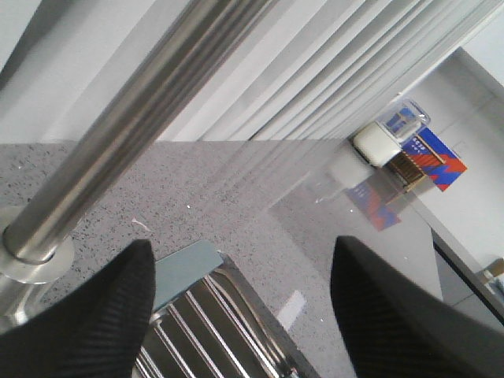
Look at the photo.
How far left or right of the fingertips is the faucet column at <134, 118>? left: 40 mm
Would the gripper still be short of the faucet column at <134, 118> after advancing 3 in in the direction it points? no
